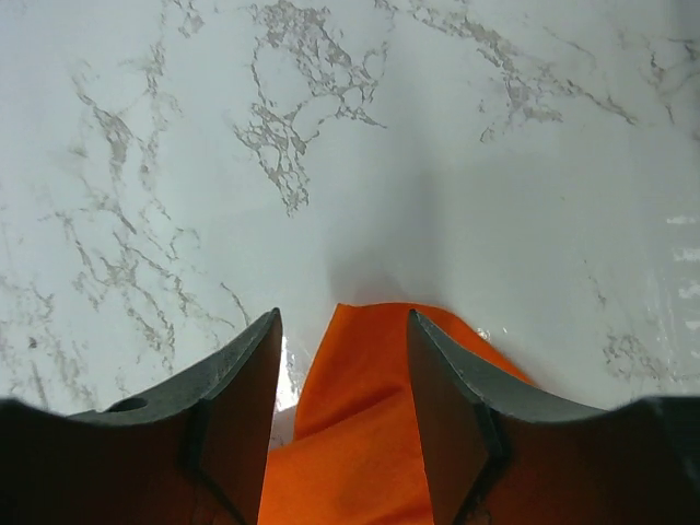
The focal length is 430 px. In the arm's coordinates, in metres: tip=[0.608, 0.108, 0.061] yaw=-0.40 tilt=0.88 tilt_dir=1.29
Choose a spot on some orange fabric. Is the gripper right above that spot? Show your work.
Orange fabric: at (351, 465)
Going straight down, the gripper lands at: (353, 314)
Gap right in the image ≈ 0.000 m
Gap up in the image ≈ -0.059 m
Image right, in the arm's axes = (cos(yaw), sin(yaw)) = (cos(-0.40), sin(-0.40)) = (0.921, -0.389)
Image up, in the arm's axes = (-sin(yaw), cos(yaw)) = (0.389, 0.921)
Move = gap right × image right + gap up × image up = 0.000 × (0.921, -0.389) + (-0.059) × (0.389, 0.921) = (-0.023, -0.054) m
Goal = tip + move = (0.608, 0.108) + (-0.023, -0.054) = (0.585, 0.054) m
Length of the move = √((-0.023)² + (-0.054)²) = 0.059 m
Lined up (within 0.02 m)? 0.059 ≥ 0.02, so no
